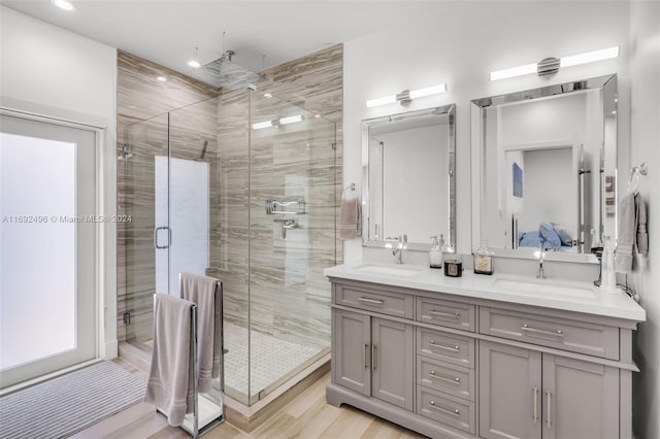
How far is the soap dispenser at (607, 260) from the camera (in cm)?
164.6
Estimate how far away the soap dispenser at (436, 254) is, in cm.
227.7
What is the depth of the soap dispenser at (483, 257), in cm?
206.4
